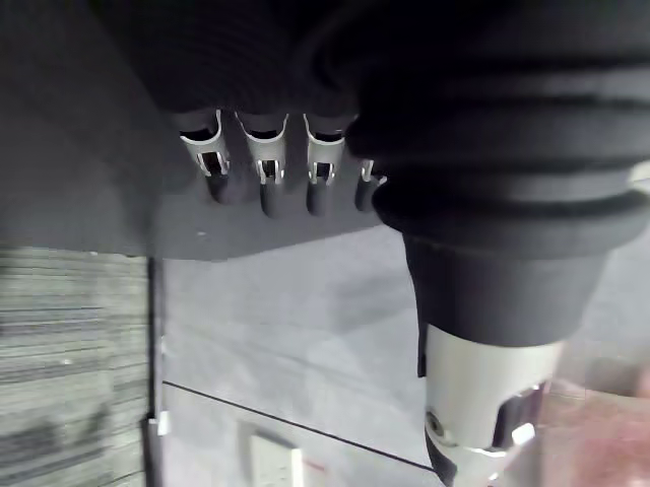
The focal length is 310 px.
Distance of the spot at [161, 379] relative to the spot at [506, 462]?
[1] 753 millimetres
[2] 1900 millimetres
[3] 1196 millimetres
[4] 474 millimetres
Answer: 1
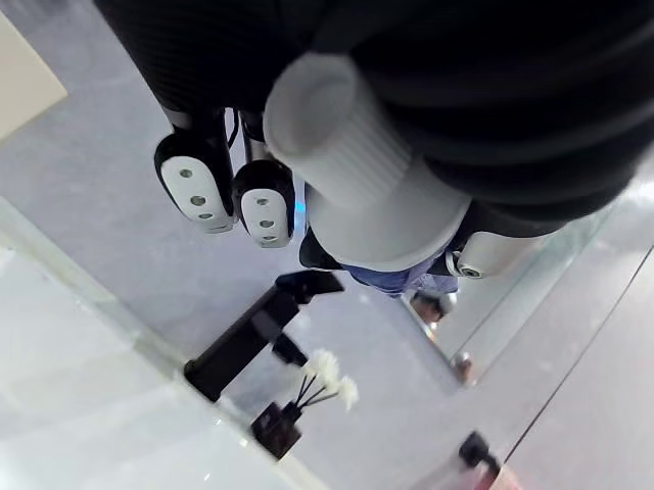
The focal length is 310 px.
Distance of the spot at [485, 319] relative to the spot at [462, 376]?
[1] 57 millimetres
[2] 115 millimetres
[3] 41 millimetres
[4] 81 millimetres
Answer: 2
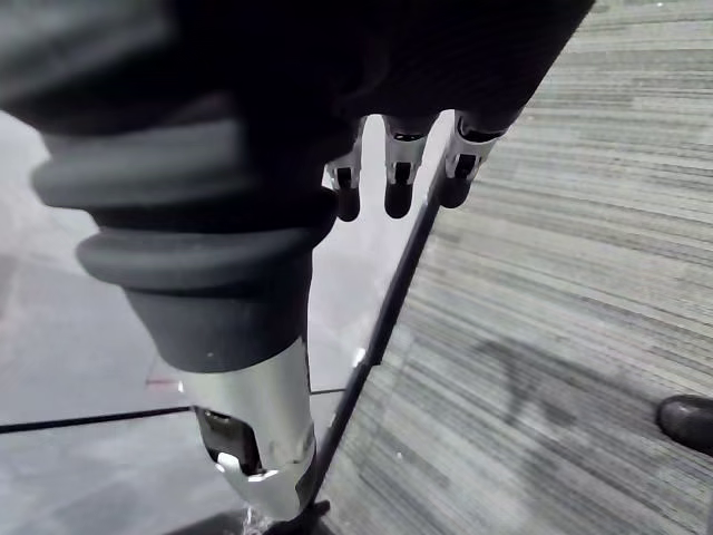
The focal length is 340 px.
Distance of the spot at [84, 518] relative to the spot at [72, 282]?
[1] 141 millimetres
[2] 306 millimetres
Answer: 2
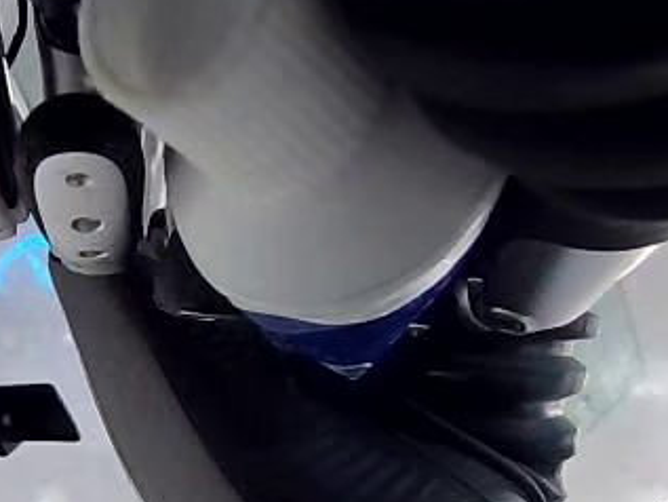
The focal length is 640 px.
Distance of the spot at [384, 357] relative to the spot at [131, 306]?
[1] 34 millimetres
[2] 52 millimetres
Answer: 2
